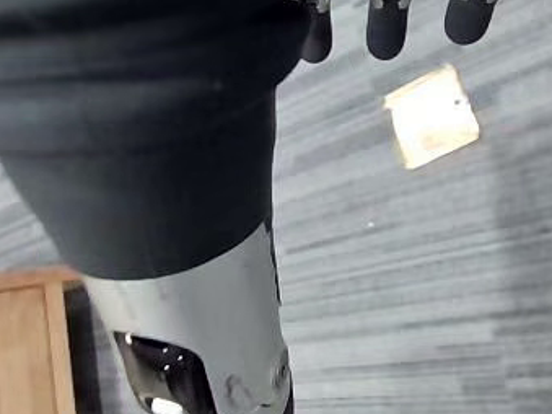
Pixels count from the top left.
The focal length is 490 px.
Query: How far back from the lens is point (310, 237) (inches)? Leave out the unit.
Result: 30.5
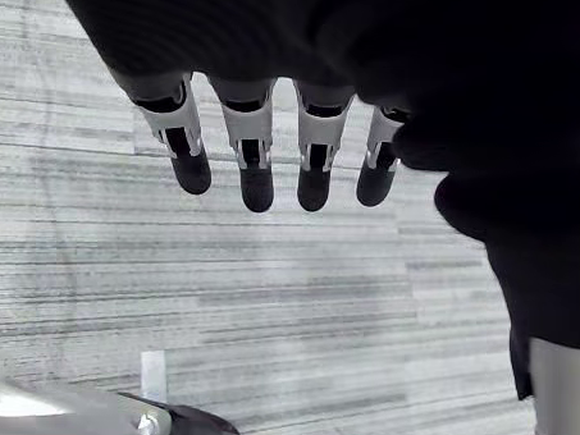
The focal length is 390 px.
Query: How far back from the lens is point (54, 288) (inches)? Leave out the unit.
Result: 20.6
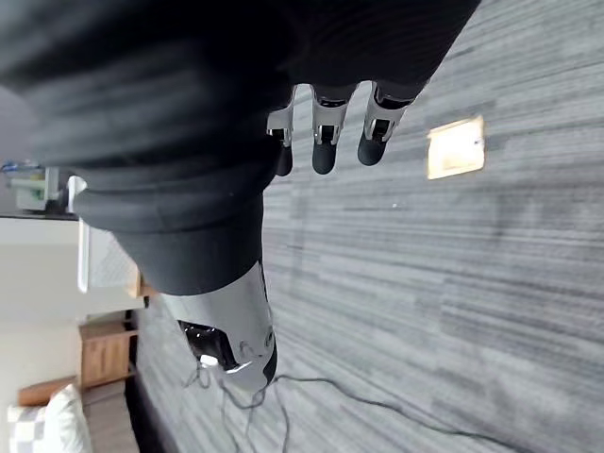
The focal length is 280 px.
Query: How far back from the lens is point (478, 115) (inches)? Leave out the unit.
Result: 23.1
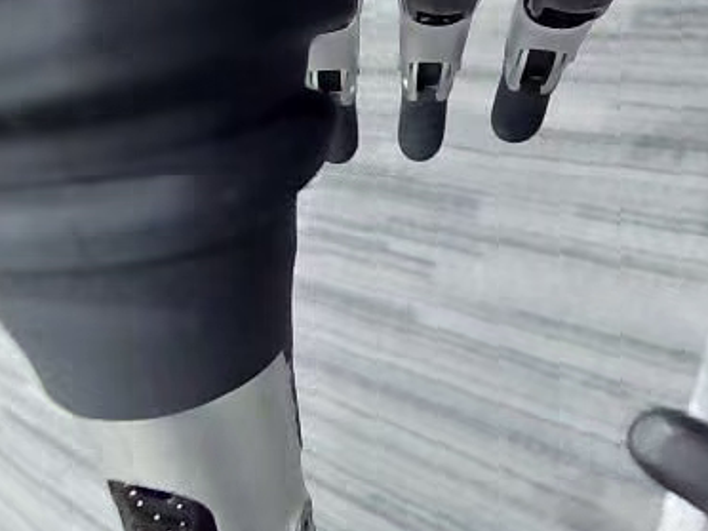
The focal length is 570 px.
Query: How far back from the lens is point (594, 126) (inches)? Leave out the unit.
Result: 23.7
